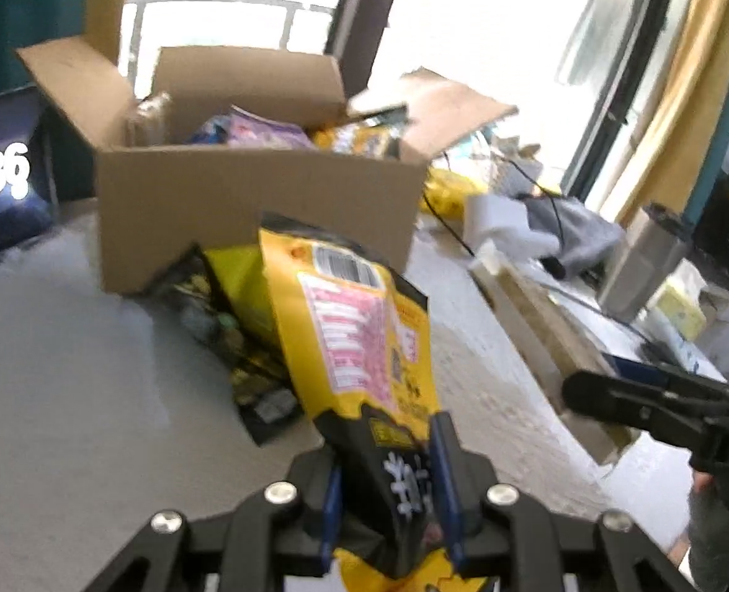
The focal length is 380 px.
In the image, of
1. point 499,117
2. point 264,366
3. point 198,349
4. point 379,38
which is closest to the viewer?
point 264,366

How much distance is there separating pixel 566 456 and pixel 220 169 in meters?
0.34

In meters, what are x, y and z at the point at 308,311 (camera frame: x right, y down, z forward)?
(-0.014, 0.004, 0.095)

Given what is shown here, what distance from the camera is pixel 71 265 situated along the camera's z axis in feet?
0.95

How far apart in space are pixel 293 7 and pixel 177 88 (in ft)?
5.33

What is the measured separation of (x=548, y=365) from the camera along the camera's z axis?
6.23 inches

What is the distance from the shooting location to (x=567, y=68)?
4.195 ft

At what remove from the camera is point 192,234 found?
0.826 ft

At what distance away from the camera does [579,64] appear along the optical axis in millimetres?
1265

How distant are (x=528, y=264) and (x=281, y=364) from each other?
387 millimetres

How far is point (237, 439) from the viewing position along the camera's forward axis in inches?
8.40

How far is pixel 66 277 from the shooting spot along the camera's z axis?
276mm

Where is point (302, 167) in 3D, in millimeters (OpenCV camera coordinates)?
(-45, -93, 263)

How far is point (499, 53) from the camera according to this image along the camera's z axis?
182.1cm

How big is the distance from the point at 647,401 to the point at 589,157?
1.09 meters

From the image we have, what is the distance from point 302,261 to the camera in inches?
4.00

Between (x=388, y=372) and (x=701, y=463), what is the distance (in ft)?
0.38

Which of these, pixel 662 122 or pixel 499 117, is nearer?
pixel 499 117

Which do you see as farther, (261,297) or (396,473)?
(261,297)

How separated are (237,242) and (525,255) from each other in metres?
0.34

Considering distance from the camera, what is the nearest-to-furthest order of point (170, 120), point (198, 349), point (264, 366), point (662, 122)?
point (264, 366)
point (198, 349)
point (170, 120)
point (662, 122)

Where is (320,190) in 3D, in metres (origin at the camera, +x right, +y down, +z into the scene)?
(-0.033, -0.079, 0.277)

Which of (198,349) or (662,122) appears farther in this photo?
(662,122)
